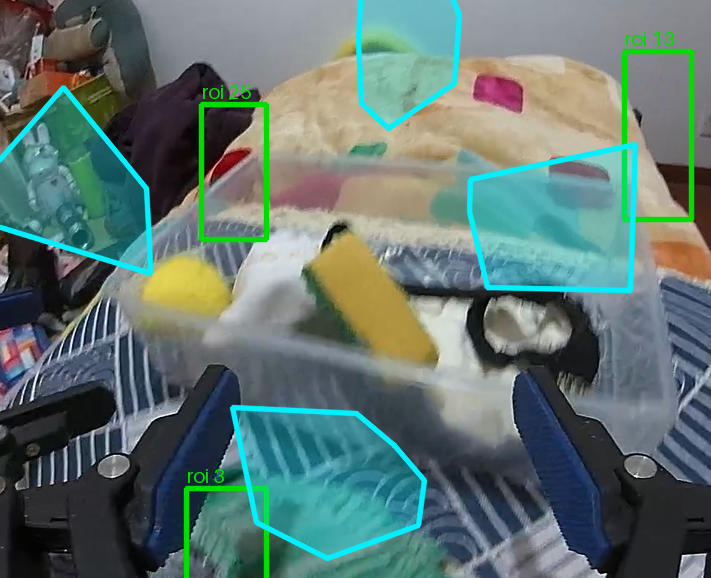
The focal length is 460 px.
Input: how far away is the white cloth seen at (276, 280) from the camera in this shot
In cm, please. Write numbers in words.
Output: twenty-one centimetres
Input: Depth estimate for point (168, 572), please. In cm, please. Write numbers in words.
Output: fourteen centimetres
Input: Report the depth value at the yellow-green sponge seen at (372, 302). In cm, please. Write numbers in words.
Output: eighteen centimetres
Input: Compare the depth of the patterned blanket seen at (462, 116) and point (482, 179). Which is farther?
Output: the patterned blanket seen at (462, 116)
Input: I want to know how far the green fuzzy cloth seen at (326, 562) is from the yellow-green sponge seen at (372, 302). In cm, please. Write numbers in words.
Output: ten centimetres
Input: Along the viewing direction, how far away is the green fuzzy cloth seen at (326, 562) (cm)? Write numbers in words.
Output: twelve centimetres
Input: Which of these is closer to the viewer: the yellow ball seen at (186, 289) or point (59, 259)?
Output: the yellow ball seen at (186, 289)
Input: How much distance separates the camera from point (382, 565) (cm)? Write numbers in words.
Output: thirteen centimetres
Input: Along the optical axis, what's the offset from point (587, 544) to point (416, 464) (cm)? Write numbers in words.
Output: thirteen centimetres
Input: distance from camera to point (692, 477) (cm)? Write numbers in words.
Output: sixteen centimetres
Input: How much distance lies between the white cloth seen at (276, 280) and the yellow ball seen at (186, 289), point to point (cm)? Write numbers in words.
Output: five centimetres
